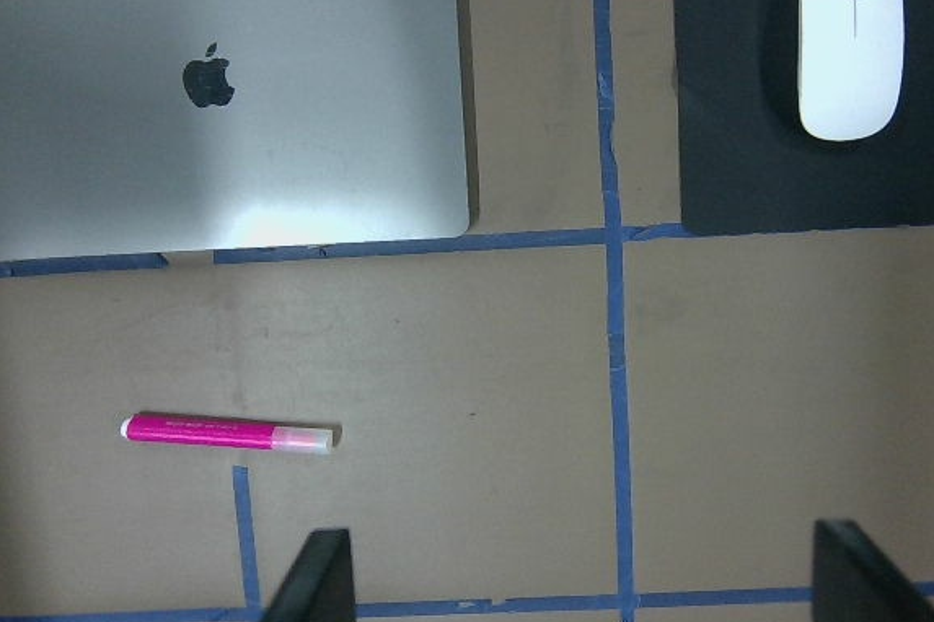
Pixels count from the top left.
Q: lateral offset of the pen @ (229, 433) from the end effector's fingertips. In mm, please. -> 199 left
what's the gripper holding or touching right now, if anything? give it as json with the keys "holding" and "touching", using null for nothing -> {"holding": null, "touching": null}
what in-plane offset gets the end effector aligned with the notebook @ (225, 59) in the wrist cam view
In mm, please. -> 190 left / 150 up
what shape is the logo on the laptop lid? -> it's shaped like an apple with a bite taken out of the right side and a leaf on top.
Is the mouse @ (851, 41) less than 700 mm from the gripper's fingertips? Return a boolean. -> true
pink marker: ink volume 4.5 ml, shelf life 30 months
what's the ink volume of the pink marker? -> the pink marker's ink volume is 4.5 ml.
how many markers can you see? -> just one
